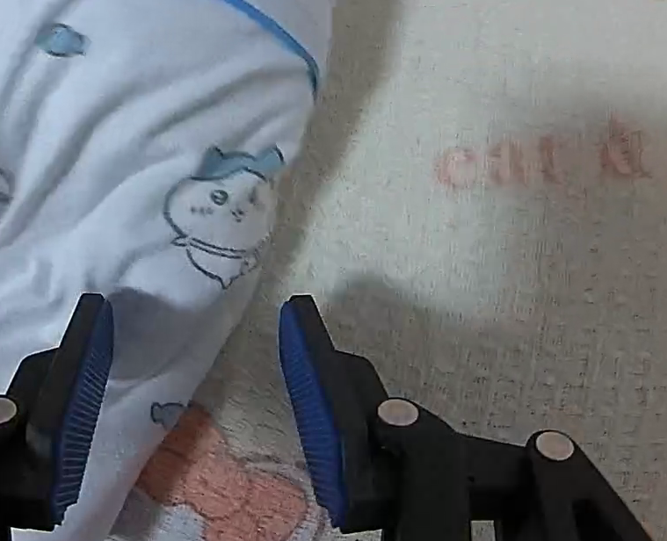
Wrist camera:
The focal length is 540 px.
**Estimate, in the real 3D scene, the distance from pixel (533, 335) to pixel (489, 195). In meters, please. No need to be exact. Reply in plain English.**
The estimated distance from pixel (489, 195) to pixel (533, 335) is 0.04 m.

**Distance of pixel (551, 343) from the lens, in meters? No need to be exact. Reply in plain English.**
Measured from the camera, pixel (551, 343) is 0.14 m away.

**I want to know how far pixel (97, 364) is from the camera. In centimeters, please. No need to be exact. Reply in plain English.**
Pixel (97, 364) sits 10 cm from the camera.

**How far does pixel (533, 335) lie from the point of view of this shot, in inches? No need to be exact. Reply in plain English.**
The camera is separated from pixel (533, 335) by 6 in.

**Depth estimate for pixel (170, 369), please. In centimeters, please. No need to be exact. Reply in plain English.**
The range from the camera to pixel (170, 369) is 12 cm.

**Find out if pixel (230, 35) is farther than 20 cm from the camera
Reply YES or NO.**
NO.

